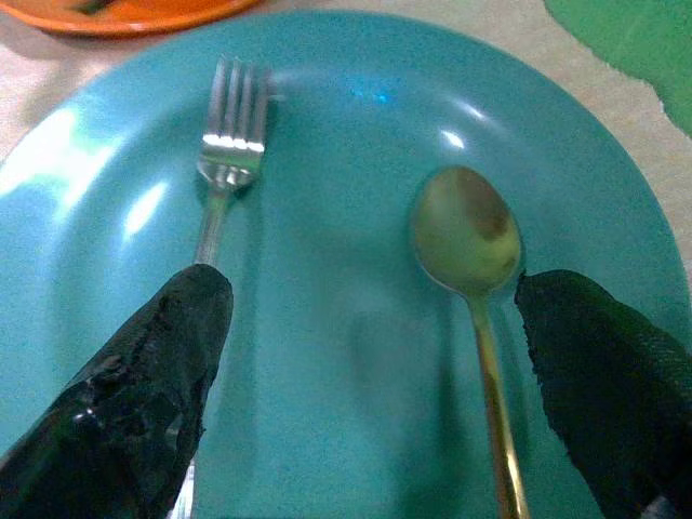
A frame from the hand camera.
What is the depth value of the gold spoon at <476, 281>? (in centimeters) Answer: 14.1 centimeters
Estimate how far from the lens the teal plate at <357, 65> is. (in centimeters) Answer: 17.9 centimeters
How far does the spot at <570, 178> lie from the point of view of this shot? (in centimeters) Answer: 14.9 centimeters
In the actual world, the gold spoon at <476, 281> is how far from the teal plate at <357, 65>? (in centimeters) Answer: 10.1 centimeters
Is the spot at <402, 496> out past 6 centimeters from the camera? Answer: yes
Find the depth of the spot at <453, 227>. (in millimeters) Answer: 150 millimeters
